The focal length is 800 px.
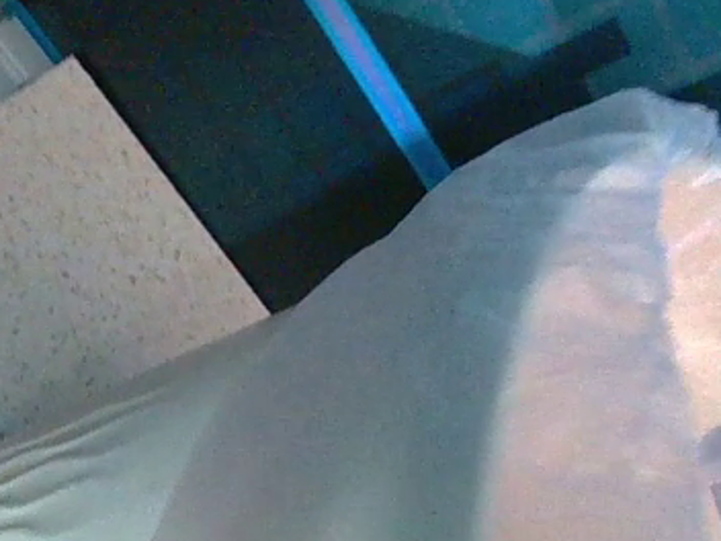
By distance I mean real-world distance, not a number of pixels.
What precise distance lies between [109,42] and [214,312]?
156 mm

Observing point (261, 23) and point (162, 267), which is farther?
point (162, 267)

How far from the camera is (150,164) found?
44.8 cm

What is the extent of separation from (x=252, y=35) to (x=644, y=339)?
320 mm

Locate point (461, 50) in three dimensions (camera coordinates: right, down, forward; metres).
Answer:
(0.042, -0.092, 0.351)

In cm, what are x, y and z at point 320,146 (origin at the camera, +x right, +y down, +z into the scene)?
(-2.1, -6.1, 40.6)

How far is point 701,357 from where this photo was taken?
0.840 ft

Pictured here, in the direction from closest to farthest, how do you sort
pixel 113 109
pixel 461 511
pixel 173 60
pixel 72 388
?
pixel 461 511 < pixel 72 388 < pixel 173 60 < pixel 113 109

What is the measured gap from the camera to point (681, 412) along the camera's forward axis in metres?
0.10

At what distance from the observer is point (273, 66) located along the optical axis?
0.39m

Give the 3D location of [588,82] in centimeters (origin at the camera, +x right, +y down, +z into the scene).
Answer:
(9.1, -7.5, 33.8)

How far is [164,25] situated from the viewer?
40.1 cm

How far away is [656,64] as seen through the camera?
1.067 ft

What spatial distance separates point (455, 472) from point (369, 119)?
31.4 cm

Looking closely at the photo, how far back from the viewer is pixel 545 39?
336 mm

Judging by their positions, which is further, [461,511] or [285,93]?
[285,93]

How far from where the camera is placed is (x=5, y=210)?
37.3cm

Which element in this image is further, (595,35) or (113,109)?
(113,109)

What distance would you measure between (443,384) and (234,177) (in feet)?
1.17

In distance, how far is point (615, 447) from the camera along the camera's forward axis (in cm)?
9.1

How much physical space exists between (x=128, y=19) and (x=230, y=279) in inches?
6.02

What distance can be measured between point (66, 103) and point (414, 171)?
0.612 feet

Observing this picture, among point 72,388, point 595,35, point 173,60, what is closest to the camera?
point 595,35
